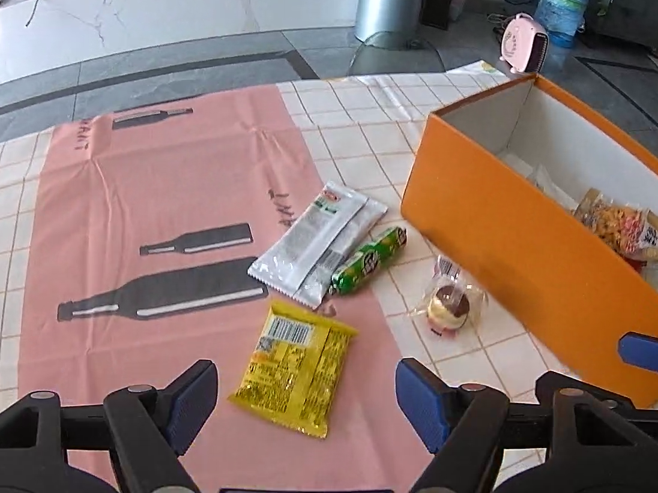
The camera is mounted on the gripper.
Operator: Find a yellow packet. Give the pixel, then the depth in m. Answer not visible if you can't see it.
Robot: (296, 368), 0.304 m
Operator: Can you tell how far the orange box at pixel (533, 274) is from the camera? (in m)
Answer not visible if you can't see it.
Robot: 0.323 m
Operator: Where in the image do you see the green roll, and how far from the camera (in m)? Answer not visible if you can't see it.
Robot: (367, 259), 0.360 m
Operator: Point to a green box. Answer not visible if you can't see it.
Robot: not visible
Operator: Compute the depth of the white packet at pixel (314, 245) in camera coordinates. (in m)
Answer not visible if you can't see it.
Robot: 0.379 m
